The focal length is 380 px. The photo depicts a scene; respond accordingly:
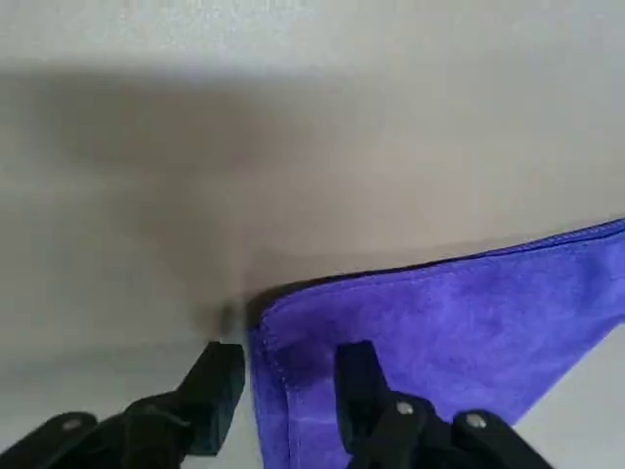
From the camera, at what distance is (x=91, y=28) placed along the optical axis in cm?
11.2

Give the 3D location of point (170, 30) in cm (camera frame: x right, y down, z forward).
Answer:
(-4.5, -6.5, 11.7)

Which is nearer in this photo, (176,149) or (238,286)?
(176,149)

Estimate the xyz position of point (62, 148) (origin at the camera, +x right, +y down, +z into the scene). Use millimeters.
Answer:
(-83, -30, 123)

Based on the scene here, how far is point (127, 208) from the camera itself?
136 millimetres

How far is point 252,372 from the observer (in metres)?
0.175

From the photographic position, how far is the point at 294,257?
0.161m

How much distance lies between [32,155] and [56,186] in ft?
0.037

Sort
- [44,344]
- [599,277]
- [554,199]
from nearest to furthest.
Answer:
[44,344], [554,199], [599,277]

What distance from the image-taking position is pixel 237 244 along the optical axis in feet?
0.499

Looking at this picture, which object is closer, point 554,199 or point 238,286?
point 238,286

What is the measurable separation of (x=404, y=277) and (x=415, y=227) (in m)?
0.024

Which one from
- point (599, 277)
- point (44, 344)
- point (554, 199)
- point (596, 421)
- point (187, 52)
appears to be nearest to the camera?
point (187, 52)

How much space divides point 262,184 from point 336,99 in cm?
4.2

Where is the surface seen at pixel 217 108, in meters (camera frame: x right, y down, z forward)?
(-0.034, -0.045, 0.130)

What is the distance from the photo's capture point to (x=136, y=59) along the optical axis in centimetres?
11.8

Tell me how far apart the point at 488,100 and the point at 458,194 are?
0.041 m

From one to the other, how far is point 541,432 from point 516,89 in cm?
24.8

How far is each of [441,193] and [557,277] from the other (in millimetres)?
90

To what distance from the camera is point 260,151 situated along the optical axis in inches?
5.49

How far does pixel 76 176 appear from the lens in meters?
0.127

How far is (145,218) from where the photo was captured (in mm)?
139
